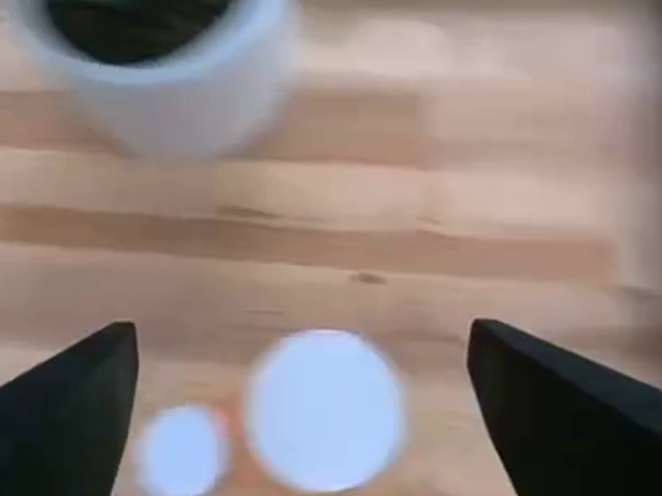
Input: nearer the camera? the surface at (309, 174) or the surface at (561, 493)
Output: the surface at (561, 493)
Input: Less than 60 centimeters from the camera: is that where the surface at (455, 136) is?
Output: yes
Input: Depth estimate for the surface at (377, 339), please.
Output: approx. 23.7 centimeters
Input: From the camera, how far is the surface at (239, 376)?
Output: approx. 23.2 centimeters
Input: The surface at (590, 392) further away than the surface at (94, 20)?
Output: no
